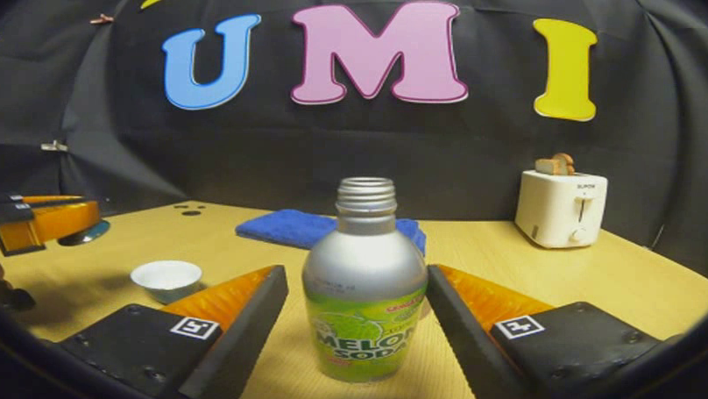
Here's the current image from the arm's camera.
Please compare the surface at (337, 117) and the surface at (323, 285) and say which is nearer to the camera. surface at (323, 285)
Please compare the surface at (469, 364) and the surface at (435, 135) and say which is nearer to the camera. surface at (469, 364)
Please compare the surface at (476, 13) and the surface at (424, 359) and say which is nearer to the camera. surface at (424, 359)
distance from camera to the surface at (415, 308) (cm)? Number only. 12.9
